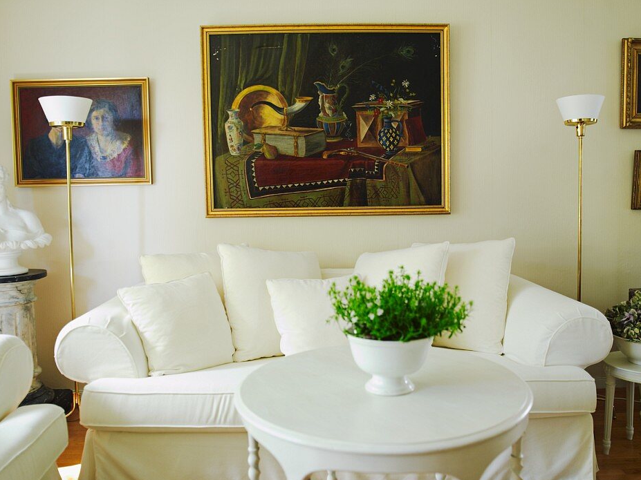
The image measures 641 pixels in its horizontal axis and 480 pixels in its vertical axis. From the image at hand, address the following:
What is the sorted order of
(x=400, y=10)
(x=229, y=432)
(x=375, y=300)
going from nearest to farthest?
(x=375, y=300)
(x=229, y=432)
(x=400, y=10)

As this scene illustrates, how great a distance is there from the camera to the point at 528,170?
323 cm

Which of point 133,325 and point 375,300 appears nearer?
point 375,300

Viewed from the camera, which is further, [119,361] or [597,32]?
[597,32]

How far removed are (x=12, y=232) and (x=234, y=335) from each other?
1.34 meters

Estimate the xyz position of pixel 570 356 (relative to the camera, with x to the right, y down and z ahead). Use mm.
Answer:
(1092, 510, 2274)

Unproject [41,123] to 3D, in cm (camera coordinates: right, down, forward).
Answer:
(-169, -71, 322)

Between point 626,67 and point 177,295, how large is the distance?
294 centimetres

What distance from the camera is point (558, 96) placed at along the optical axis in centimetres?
320

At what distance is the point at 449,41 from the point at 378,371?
2.38m

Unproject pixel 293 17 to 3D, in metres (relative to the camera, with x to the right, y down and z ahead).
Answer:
(-0.16, -1.34, 3.16)

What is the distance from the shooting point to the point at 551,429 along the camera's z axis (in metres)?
2.22

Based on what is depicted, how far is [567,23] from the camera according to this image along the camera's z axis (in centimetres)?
317

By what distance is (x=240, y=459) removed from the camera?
2.21m

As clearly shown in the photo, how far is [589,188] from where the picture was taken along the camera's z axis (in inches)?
128

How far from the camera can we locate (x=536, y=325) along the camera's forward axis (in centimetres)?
235

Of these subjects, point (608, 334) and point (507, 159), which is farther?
point (507, 159)

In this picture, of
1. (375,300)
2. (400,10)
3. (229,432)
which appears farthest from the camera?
(400,10)

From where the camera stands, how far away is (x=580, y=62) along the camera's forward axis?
318cm

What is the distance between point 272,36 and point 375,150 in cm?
92

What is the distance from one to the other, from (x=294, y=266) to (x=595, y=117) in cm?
184

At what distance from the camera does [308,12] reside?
3.16 m

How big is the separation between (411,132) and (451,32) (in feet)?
2.15
